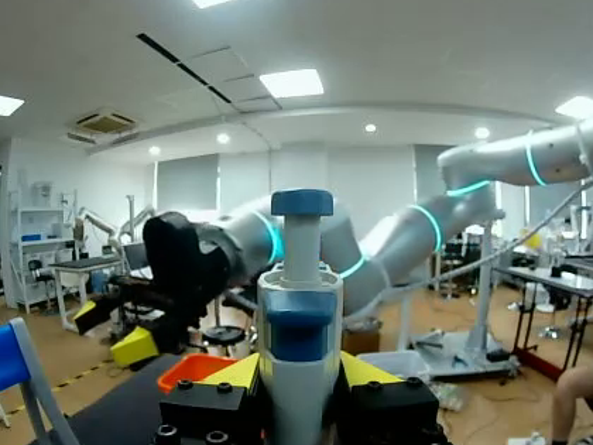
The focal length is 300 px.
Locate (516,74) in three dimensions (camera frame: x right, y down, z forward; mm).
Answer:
(2176, -1534, 2127)

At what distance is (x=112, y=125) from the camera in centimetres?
353.8

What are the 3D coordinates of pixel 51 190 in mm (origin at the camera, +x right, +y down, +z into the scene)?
(-3902, -603, 3593)

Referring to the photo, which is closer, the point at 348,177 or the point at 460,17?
the point at 460,17

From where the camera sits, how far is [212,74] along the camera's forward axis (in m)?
2.69

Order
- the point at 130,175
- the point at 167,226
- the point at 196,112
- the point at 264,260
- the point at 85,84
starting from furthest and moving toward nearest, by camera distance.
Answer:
the point at 130,175 → the point at 196,112 → the point at 85,84 → the point at 264,260 → the point at 167,226

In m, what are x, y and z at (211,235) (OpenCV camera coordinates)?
(-0.107, 0.015, 0.365)

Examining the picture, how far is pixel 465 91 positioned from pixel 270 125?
8.846 ft

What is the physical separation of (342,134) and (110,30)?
3779mm

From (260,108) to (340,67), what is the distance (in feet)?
4.67

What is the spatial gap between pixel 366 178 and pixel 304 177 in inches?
43.56

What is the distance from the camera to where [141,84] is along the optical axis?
2.63 metres

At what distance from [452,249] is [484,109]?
2.20 metres

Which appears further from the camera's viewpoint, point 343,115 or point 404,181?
point 404,181

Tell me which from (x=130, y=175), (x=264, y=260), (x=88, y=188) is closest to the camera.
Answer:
(x=264, y=260)

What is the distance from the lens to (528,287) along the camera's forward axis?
10.601 feet

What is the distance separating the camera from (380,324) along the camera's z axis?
89.06 inches

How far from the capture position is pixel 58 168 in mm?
3780

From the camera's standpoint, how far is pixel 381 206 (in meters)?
5.11

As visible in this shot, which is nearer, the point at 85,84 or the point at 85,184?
the point at 85,84

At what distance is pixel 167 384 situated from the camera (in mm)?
467

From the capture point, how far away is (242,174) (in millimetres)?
5644

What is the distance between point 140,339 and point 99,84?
3288 mm
